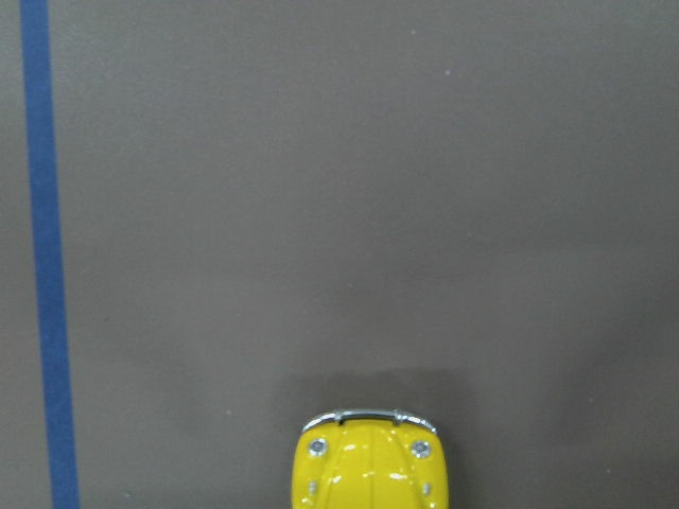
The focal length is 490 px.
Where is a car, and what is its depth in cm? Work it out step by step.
Position in the image: (362, 458)
Edge pixels: (294, 459), (444, 459)
Span in pixels = 444 - 294 = 150 px
Physical span ≈ 4.5 cm
Distance from the camera = focal length · physical span / span in pixels = 490 · 4.5 / 150 = 14.7 cm
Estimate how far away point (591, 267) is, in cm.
16.5
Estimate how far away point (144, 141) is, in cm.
17.0
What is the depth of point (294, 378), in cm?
17.0
